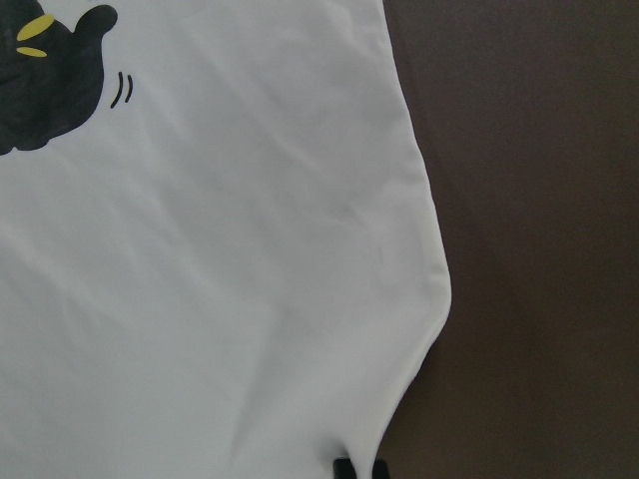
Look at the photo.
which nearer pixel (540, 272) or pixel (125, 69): pixel (540, 272)
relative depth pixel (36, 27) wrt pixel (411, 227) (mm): 54
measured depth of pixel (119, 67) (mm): 266
